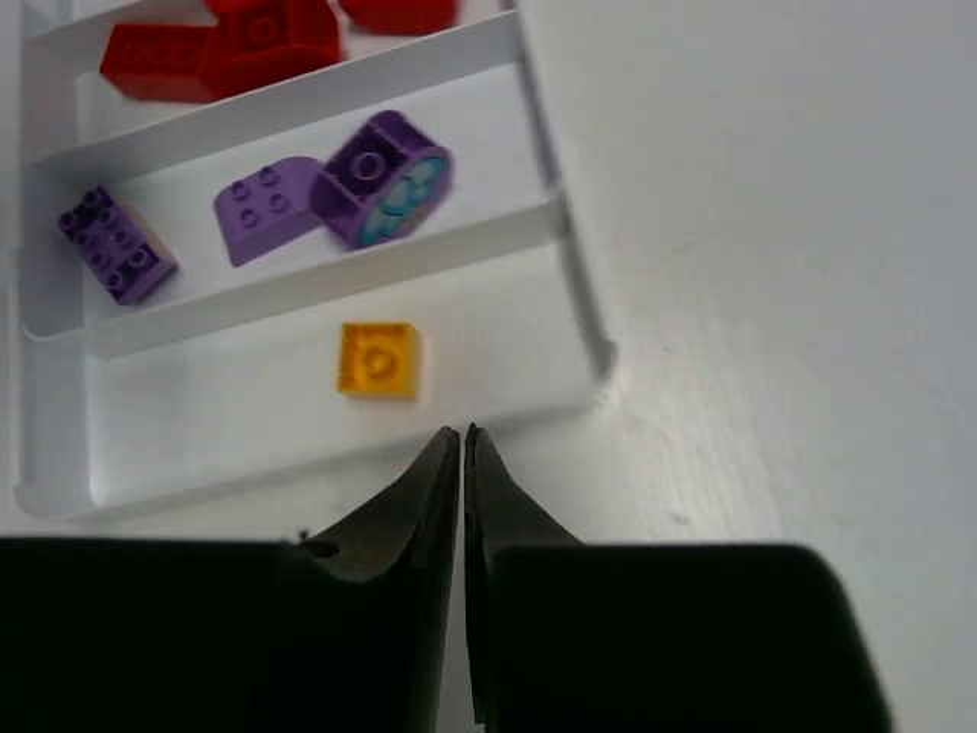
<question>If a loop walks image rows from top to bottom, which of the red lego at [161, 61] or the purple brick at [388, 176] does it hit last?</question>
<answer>the purple brick</answer>
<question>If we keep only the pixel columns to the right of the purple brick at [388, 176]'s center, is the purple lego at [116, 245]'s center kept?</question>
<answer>no</answer>
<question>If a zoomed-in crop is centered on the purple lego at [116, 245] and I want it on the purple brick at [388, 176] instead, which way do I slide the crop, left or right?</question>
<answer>right</answer>
